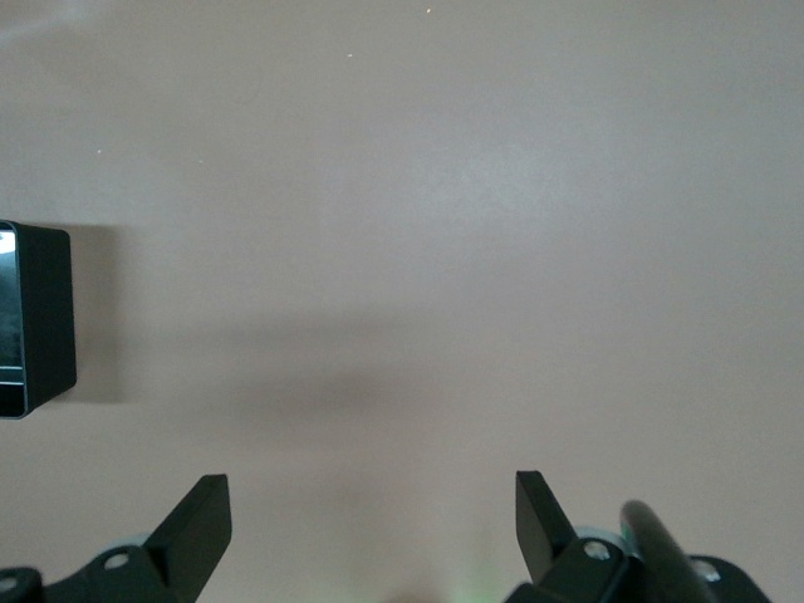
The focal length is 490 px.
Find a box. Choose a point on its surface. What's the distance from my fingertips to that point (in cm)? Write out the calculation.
Where the fingertips would meet: pixel (373, 480), depth ≈ 16.4 cm
Box: pixel (35, 314), depth ≈ 58.1 cm
Forward = object depth − fingertip depth = 58.1 − 16.4 = 41.7 cm
Right of the fingertips ≈ -43.5 cm
Down from the fingertips ≈ -4.6 cm
Distance = √(forward² + right² + down²) = √(41.7² + (-43.5)² + (-4.6)²) = 60.4 cm
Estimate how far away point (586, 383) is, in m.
0.660
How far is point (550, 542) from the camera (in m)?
0.114
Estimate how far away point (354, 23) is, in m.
0.610
